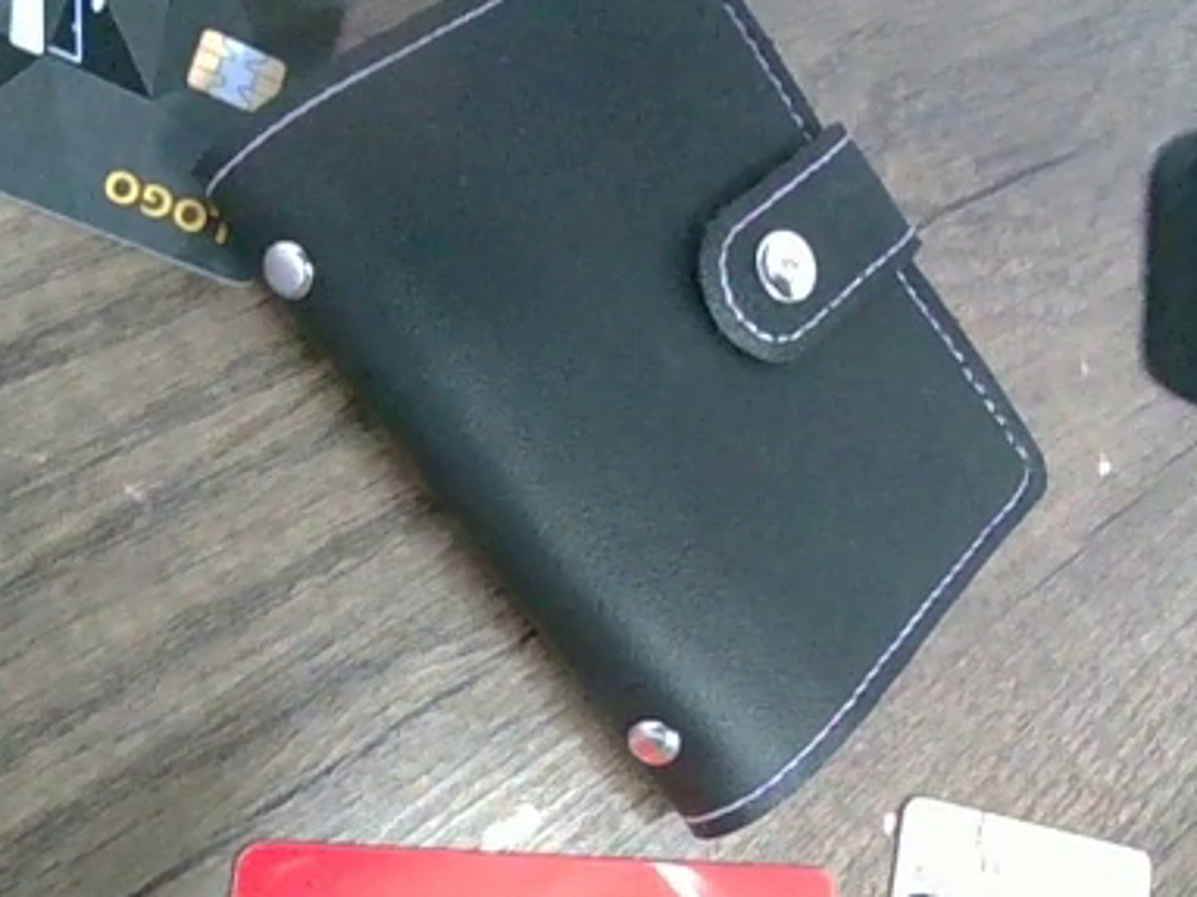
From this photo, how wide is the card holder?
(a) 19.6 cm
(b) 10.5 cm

b

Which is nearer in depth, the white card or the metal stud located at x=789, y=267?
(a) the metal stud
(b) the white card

a

